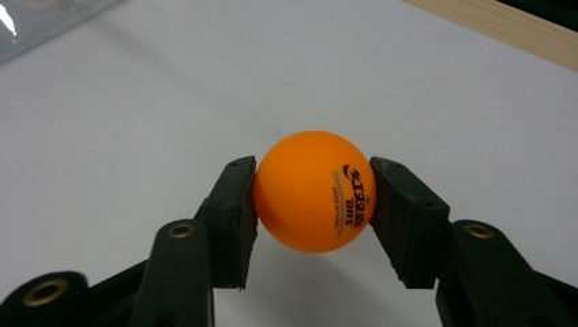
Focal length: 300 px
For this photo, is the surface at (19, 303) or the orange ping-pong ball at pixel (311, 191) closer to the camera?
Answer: The surface at (19, 303).
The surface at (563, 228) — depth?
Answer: 154 millimetres.
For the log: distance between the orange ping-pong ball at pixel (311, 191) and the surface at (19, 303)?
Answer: 59 millimetres.
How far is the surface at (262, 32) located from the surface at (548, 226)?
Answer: 217 millimetres.
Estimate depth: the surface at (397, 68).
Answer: 209 millimetres.
